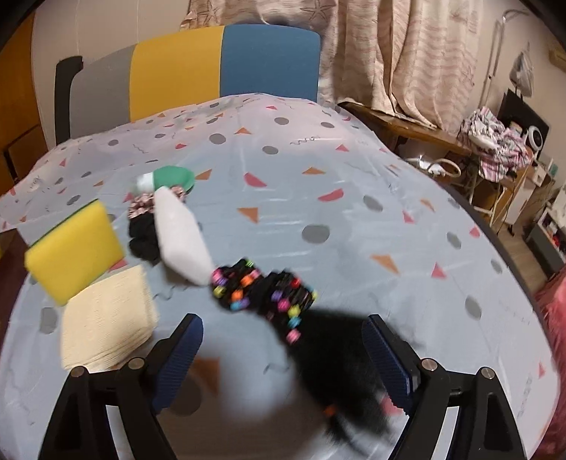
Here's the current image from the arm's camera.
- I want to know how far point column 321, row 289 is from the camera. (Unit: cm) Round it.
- 20 cm
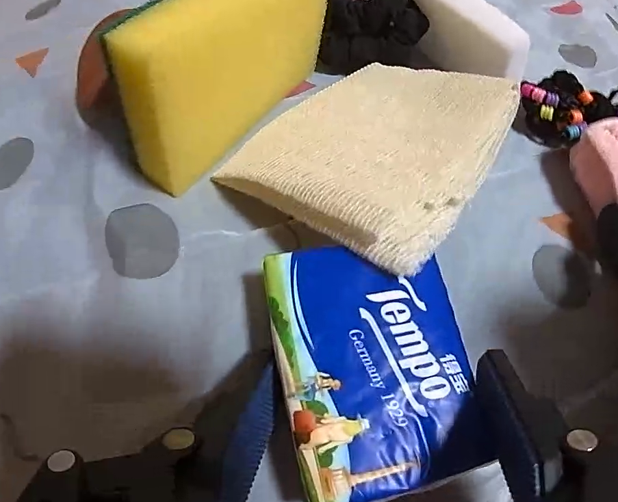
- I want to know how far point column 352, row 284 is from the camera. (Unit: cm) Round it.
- 12 cm
